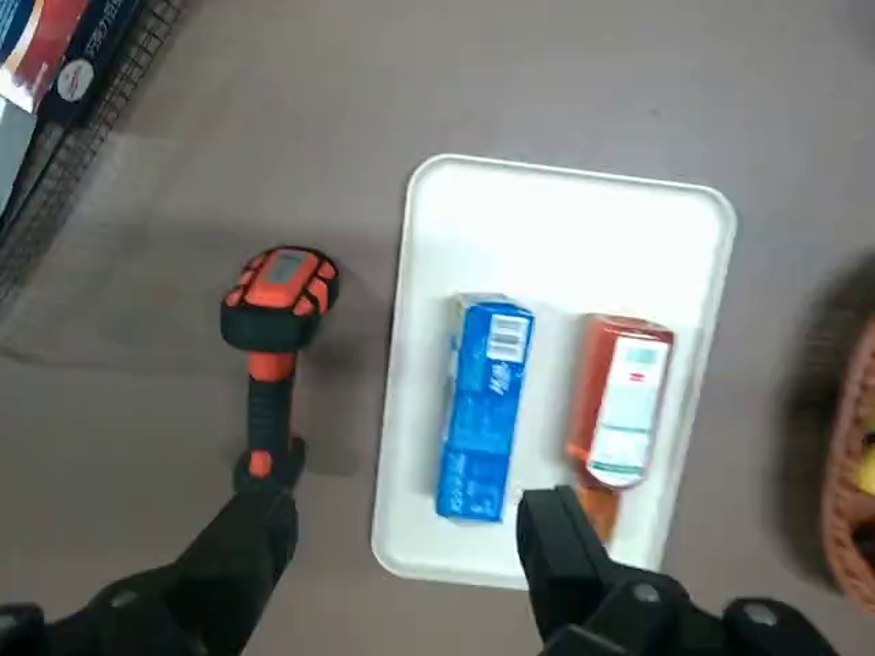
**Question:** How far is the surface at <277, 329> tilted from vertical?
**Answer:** 79°

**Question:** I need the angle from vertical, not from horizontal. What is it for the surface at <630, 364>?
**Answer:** 87°

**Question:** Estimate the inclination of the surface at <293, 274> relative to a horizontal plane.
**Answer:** 68°

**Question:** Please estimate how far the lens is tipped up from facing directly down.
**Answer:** 11°

